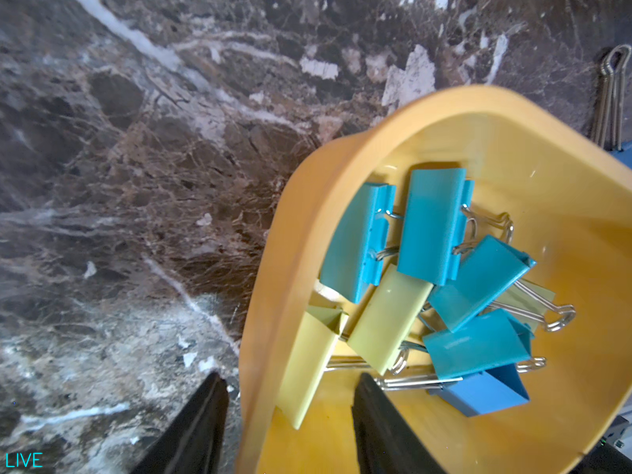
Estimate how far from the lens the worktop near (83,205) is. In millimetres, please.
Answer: 93mm
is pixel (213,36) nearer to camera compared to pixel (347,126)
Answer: yes
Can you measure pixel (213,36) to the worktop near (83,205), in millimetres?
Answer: 77mm
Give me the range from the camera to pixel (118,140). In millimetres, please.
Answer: 92mm
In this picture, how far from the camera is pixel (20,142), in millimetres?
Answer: 80mm
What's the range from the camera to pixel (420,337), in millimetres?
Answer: 181mm
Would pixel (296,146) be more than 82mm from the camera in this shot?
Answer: yes
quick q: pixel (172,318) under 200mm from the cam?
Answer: yes
